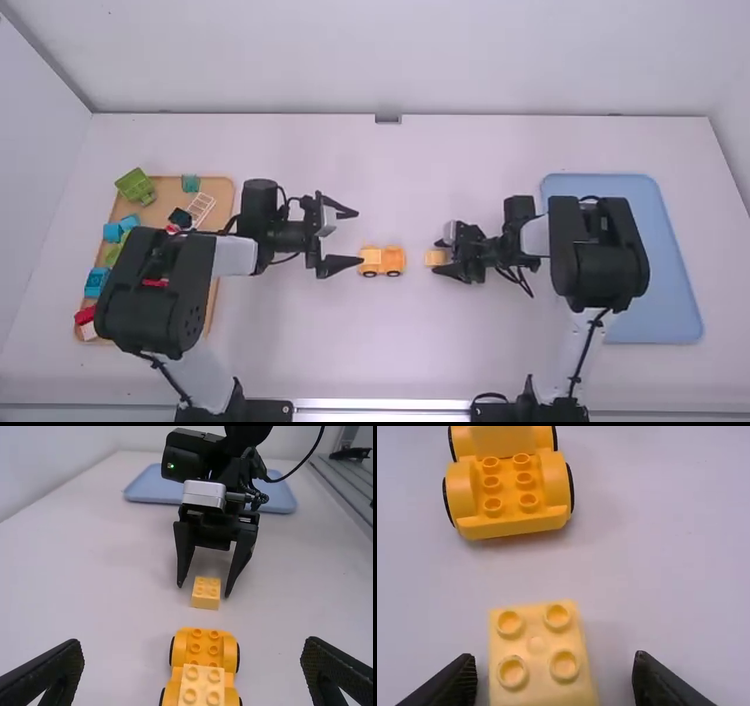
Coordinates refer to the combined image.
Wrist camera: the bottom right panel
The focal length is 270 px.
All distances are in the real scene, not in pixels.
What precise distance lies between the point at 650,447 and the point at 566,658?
165mm

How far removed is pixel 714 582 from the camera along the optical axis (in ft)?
0.42

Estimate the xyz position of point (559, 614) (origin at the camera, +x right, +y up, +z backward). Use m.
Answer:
(-0.002, -0.017, -0.095)

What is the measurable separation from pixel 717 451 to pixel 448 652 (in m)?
0.21

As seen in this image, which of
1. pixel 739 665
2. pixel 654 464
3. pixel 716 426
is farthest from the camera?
pixel 716 426

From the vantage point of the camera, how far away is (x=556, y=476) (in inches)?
4.83

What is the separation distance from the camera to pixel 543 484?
0.414ft

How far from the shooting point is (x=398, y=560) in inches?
5.15

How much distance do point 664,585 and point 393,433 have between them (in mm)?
216

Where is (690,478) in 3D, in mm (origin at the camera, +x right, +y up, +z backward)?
(79, 54, -172)

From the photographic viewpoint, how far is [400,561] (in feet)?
0.43

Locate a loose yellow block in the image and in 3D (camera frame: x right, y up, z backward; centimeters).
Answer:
(537, 675), at (-0.8, -3.3, -8.1)

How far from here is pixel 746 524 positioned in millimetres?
150

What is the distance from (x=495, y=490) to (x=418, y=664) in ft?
0.27

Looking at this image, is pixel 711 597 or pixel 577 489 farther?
pixel 577 489

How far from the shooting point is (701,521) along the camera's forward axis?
0.495 ft

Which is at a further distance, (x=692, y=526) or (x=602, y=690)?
(x=692, y=526)

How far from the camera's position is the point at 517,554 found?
0.14 m
